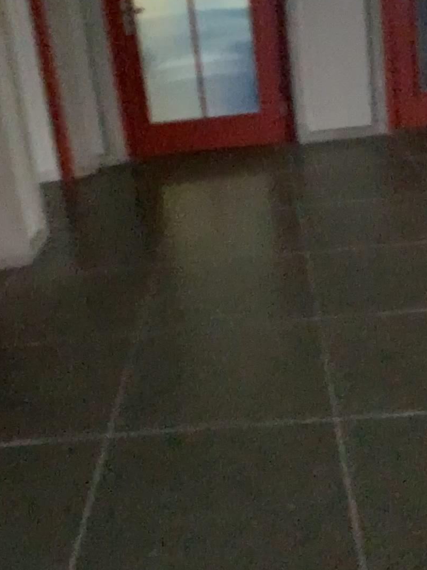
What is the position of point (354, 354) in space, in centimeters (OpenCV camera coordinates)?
(47, 23, 293)

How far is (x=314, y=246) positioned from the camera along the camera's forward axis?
386 cm

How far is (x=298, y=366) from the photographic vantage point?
291cm

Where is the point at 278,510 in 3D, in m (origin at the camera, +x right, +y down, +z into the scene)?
(0.16, 0.56, 2.25)

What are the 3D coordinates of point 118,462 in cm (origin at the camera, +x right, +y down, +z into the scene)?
(-27, 50, 251)

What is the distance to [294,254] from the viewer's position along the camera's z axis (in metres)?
3.80

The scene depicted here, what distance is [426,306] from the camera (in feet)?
10.5

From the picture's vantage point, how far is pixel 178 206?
15.2 ft

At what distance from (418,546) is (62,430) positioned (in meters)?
1.14

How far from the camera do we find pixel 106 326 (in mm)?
3365

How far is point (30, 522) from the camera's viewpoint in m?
2.31

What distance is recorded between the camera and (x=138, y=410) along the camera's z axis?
2.76 metres

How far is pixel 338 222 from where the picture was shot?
4098 millimetres
